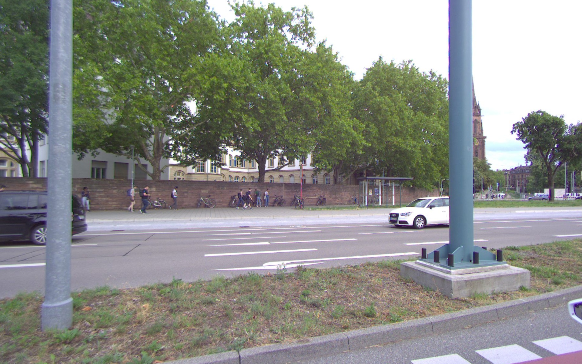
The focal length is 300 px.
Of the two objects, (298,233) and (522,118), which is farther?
(522,118)

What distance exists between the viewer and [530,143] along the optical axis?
37.4 m

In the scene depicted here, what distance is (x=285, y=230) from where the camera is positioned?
1226 centimetres

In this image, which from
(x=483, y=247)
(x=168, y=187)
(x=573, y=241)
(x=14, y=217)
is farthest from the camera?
(x=168, y=187)

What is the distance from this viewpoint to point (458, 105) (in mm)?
4504

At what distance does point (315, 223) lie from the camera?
15666mm

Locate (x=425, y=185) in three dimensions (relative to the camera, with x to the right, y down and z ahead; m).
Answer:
(20.27, 0.18, 45.79)

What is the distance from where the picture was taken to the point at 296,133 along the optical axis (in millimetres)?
24598

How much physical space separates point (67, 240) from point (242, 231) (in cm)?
572

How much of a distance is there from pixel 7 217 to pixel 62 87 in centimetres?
872

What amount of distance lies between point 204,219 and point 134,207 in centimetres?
532

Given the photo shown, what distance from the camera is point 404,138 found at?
32.6 metres

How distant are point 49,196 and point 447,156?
5.02 metres

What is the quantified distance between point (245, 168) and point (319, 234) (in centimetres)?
6207

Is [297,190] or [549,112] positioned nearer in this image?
[297,190]

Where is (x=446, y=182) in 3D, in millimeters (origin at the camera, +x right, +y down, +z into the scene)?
(2364, -29, 4593)

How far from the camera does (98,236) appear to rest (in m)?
10.6

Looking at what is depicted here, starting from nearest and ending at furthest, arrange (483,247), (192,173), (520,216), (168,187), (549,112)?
(483,247) → (520,216) → (168,187) → (549,112) → (192,173)

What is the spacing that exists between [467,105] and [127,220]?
16666 mm

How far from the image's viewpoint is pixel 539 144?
37.6 metres

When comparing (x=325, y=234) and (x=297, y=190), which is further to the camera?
(x=297, y=190)

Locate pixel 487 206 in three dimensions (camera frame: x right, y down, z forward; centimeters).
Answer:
(1666, 184, 2561)

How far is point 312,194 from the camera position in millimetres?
31706
